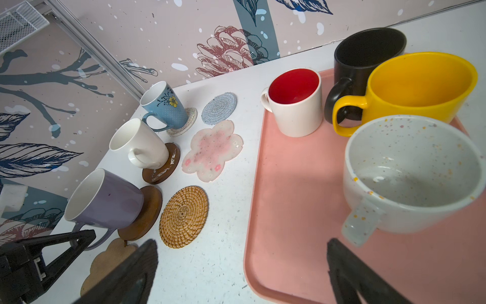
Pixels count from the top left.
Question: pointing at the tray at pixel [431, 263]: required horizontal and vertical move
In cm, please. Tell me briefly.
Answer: Just 19.2 cm right and 8.6 cm down.

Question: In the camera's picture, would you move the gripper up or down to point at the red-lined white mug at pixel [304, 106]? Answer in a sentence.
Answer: Camera frame says up.

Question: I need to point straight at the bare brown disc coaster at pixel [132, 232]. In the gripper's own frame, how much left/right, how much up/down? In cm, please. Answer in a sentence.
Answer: Shift 22.0 cm left and 20.9 cm down.

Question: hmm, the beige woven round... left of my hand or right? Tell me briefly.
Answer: Looks like left.

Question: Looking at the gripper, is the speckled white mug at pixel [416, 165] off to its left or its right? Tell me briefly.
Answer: Easy: right.

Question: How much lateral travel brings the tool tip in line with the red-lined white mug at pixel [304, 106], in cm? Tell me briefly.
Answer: From here, 9.5 cm right.

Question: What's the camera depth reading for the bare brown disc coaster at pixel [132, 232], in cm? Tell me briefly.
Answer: Looks like 34.5 cm.

